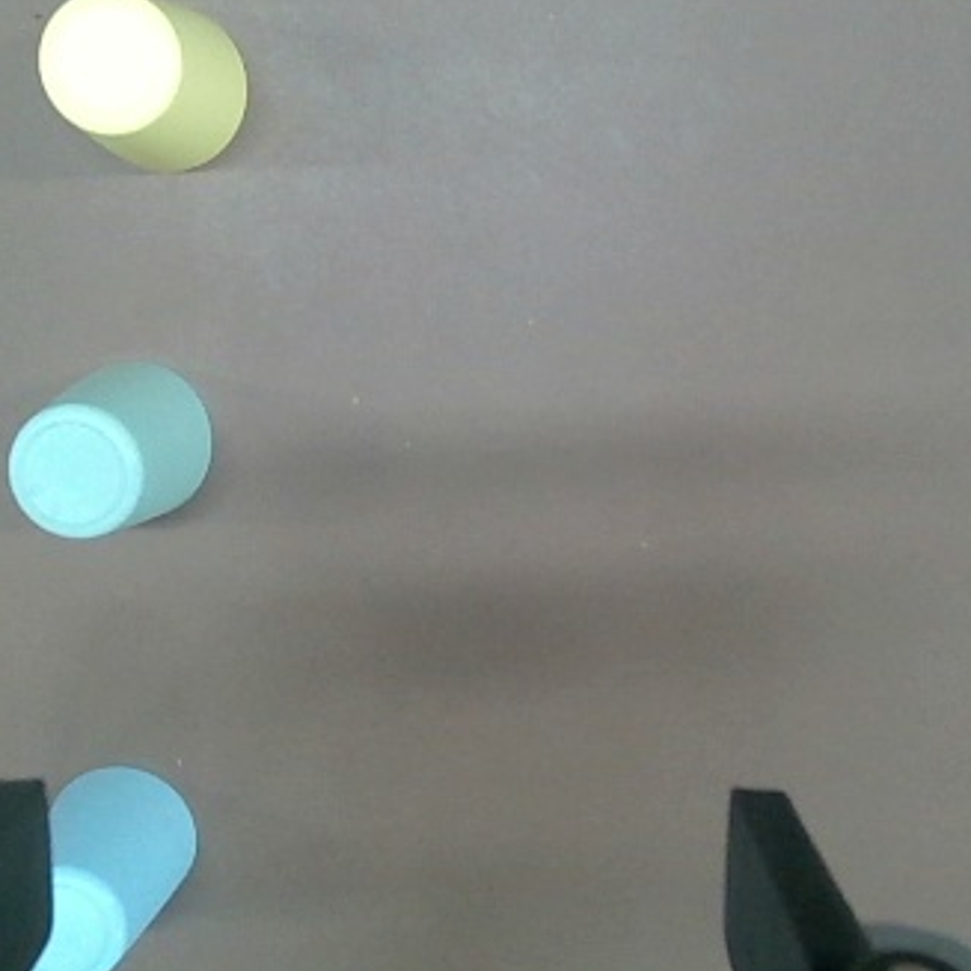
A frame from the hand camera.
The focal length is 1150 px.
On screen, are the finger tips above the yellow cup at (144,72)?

no

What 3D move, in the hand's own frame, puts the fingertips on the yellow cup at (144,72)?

left: 117 mm, up: 152 mm, forward: 306 mm

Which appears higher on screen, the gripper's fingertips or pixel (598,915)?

the gripper's fingertips

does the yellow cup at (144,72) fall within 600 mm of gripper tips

yes

